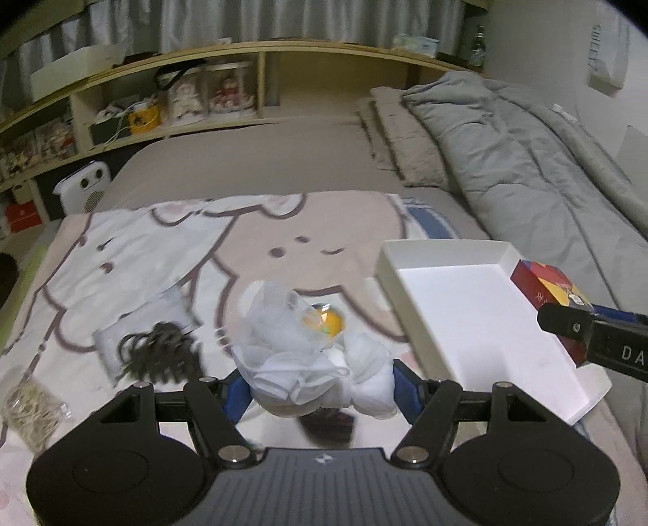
In this image, is point 491,78 over 60 cm away from the camera? Answer: yes
How far back from the lens is point 176,415 (centimetres)? Reply in plain English. Answer: Point 176,415 sits about 8.7 cm away.
Which lies at the greater depth: point 396,432 or point 278,105? Reply in plain English. Answer: My answer is point 278,105.
hey which is further back, point 227,352 or point 431,98
Reply in plain English. Answer: Farther: point 431,98
How far off is point 546,403 from whoever took this picture (centimetres)? Reply in plain English. Answer: 30.0 cm or so.
How long would a straight line from point 491,78 to point 278,105 be (centimetres)? Reply in plain English. Answer: Roughly 98.3 cm.
